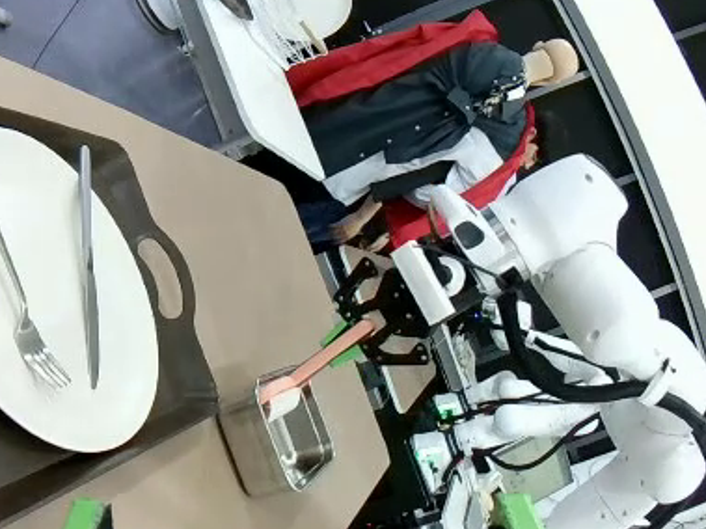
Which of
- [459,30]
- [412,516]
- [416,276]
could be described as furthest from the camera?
[412,516]

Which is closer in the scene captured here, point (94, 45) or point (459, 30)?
point (459, 30)

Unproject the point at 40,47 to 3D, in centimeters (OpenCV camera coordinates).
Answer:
(-102.5, -74.7, 202.2)

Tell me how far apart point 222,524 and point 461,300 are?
1.022 ft

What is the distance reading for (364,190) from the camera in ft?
7.243

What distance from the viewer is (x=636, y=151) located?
445.2cm

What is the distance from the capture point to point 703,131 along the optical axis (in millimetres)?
4194

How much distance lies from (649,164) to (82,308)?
4501 millimetres

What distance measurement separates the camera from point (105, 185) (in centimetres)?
61.1

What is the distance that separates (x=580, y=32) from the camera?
4.495 metres

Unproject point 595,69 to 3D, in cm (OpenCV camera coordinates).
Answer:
(173.3, -140.1, 451.0)

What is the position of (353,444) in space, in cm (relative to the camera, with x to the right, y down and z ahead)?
(0.2, 29.2, 107.7)

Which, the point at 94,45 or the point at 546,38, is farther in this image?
the point at 546,38

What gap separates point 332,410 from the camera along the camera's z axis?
104.8cm

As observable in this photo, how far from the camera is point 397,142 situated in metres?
2.085

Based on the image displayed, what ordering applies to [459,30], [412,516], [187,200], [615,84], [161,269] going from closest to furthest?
[161,269]
[187,200]
[459,30]
[412,516]
[615,84]

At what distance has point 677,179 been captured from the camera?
425.6 centimetres

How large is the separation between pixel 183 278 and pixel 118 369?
0.181 meters

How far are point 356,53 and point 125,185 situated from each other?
157.7 cm

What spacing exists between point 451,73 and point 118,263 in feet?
5.398

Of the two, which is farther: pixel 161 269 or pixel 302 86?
pixel 302 86

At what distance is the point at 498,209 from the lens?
68.0 centimetres

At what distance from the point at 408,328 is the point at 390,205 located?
1589 millimetres
